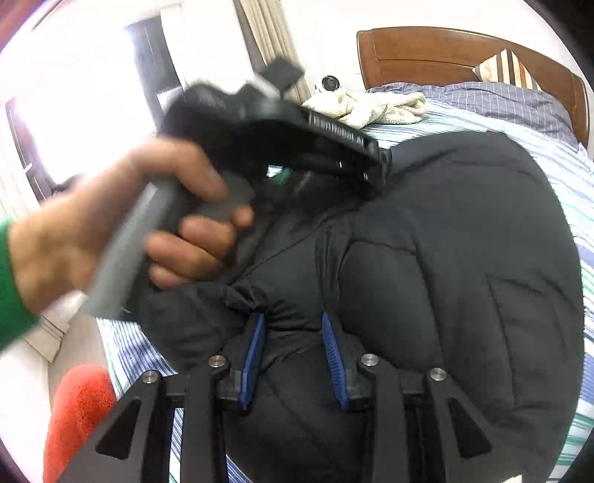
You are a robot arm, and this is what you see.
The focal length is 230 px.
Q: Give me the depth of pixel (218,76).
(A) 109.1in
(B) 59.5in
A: B
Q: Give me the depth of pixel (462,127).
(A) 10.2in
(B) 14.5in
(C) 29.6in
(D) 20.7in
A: D
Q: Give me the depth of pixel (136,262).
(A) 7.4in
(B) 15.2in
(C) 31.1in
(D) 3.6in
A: D
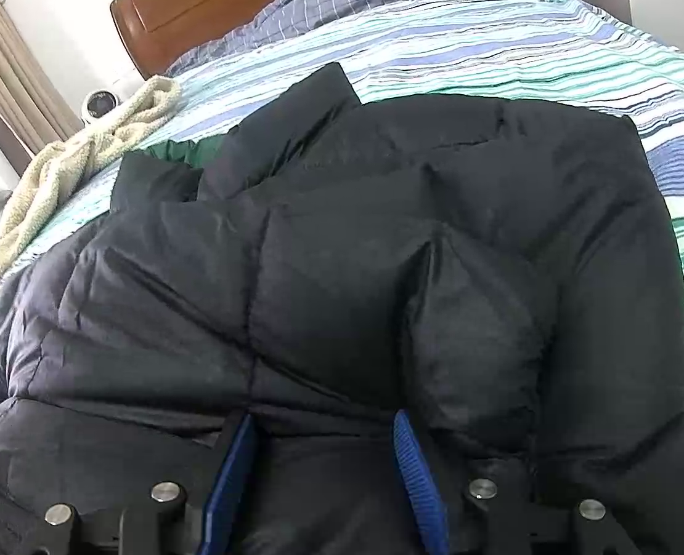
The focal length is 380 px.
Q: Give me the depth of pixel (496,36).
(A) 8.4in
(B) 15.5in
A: B
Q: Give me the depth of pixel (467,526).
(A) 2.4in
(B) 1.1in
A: A
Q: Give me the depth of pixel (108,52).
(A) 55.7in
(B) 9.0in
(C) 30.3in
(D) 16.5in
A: A
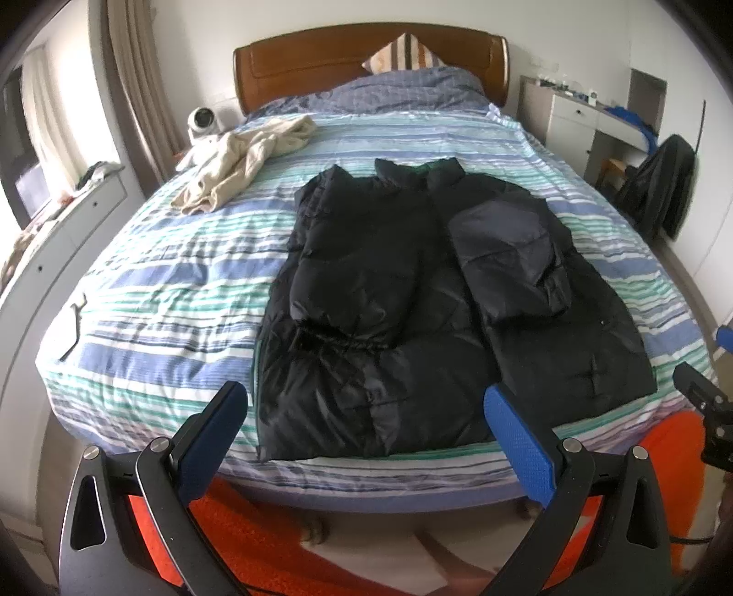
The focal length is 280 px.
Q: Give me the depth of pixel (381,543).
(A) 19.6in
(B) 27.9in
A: A
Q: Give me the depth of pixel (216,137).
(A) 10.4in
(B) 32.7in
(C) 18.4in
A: B
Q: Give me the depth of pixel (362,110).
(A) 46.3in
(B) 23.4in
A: A
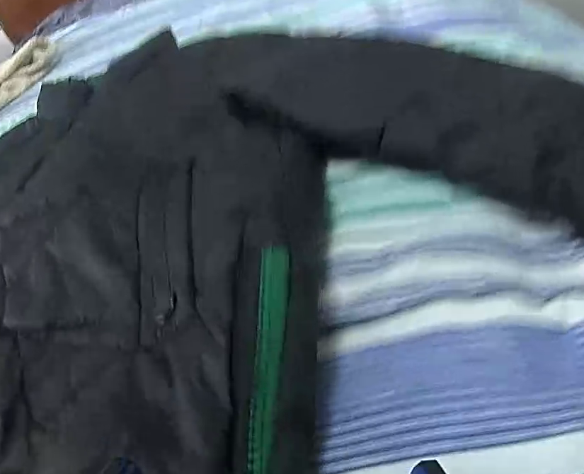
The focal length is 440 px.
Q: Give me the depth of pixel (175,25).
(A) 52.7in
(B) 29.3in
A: B
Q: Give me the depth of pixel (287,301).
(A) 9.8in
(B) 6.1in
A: B
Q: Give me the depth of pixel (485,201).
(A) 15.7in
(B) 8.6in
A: B
